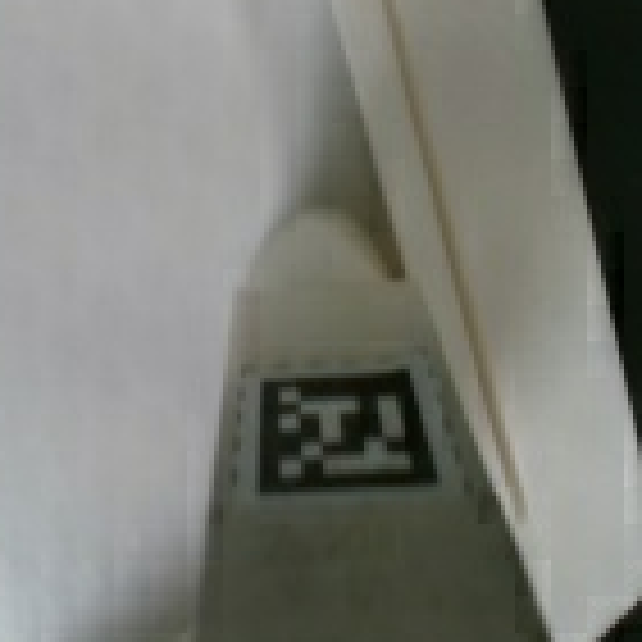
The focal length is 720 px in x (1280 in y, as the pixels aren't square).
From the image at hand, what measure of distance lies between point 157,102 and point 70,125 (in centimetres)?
1.6

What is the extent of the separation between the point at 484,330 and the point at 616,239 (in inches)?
1.74

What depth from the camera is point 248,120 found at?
0.137m

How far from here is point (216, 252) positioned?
0.462 feet

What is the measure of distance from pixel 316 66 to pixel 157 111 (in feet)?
0.100

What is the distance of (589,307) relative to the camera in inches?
4.81

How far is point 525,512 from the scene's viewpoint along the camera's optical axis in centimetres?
12.8

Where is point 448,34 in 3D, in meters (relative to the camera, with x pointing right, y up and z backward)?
(0.020, 0.025, -0.112)

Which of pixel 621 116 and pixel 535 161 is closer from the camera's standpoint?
pixel 535 161

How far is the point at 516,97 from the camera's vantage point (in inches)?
4.51

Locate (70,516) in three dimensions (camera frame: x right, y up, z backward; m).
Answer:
(-0.052, -0.023, -0.148)

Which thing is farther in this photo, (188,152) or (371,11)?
(188,152)

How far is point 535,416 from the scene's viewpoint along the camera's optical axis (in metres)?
0.125

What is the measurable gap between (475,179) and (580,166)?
1.57 inches

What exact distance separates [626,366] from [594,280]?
0.128 feet

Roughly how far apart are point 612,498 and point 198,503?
0.263ft

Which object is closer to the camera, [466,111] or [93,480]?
[466,111]

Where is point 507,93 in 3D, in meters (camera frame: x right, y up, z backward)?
(0.029, 0.020, -0.115)

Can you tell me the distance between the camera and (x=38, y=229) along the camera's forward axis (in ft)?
0.450

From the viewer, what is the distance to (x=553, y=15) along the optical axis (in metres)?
0.140

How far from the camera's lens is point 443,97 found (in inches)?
4.49
